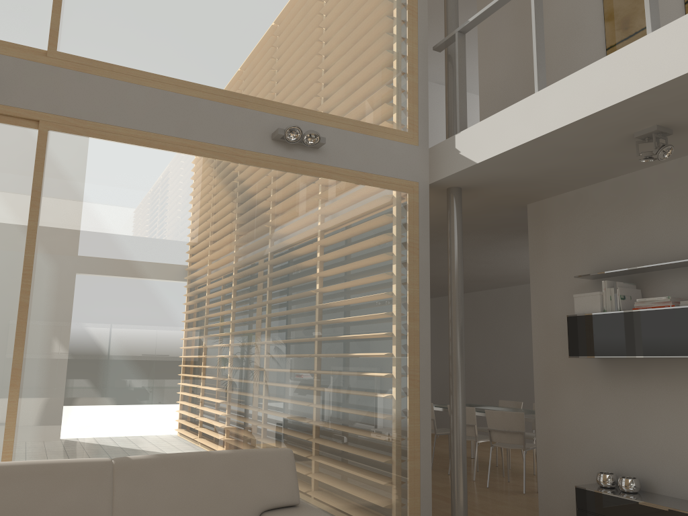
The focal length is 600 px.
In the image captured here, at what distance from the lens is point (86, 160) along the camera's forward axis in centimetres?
357

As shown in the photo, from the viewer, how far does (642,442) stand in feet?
13.5

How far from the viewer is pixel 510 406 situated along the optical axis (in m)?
8.26

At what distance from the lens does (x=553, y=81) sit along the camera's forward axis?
16.9 ft

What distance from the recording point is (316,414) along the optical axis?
4016 millimetres

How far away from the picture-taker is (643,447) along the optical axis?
4093mm

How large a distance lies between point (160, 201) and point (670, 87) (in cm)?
295

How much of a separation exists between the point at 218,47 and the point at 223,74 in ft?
0.64

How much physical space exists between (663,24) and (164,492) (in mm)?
4424

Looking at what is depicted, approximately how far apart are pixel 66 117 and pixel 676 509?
4318 millimetres

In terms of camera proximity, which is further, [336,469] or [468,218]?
[468,218]

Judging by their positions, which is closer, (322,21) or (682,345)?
(682,345)

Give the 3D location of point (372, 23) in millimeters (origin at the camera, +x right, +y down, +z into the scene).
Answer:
(227, -1863, 4727)

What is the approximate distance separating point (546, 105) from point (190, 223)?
2.36 meters

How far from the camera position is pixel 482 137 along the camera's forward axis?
423 centimetres

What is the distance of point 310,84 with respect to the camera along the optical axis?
14.3 feet

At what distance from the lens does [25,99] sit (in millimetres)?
3458

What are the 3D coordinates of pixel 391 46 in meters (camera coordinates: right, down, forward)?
(0.38, -1.70, 4.78)

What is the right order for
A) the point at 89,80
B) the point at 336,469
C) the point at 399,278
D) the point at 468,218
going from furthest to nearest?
the point at 468,218, the point at 399,278, the point at 336,469, the point at 89,80

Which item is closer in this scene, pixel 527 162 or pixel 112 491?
pixel 112 491

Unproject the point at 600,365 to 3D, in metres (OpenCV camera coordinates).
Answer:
(1.92, 0.80, 4.46)

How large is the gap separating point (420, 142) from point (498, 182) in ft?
2.29

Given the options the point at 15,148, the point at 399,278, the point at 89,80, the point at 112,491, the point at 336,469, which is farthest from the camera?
the point at 399,278
